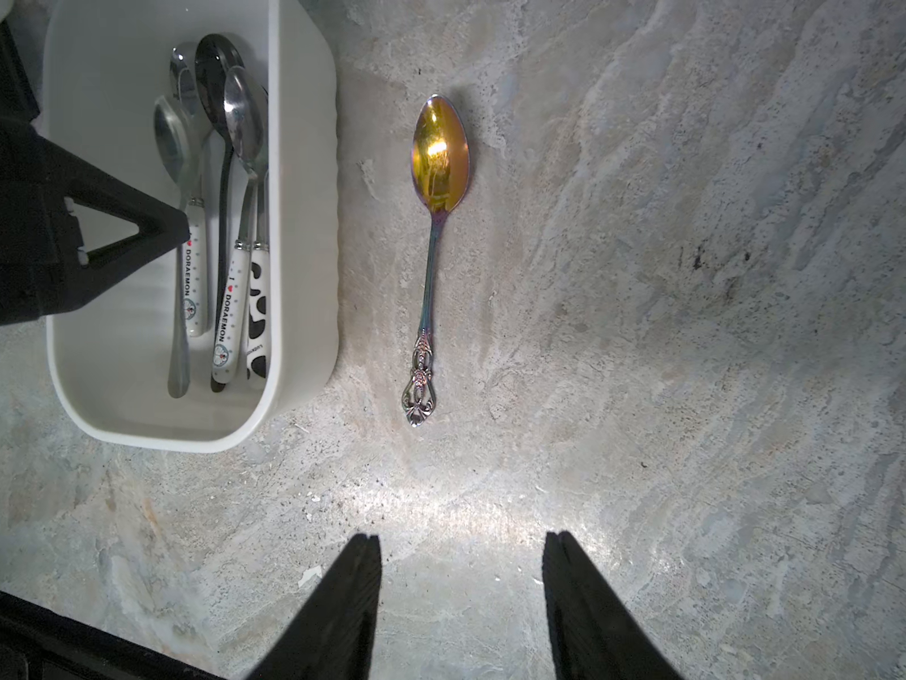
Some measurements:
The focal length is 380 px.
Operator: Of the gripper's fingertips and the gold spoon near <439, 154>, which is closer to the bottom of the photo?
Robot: The gripper's fingertips.
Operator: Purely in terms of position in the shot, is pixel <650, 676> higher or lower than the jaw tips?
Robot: Lower.
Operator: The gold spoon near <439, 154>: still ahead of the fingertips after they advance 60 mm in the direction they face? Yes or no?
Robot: Yes.
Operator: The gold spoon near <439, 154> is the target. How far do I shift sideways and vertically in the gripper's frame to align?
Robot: Left: 7 mm / up: 79 mm.
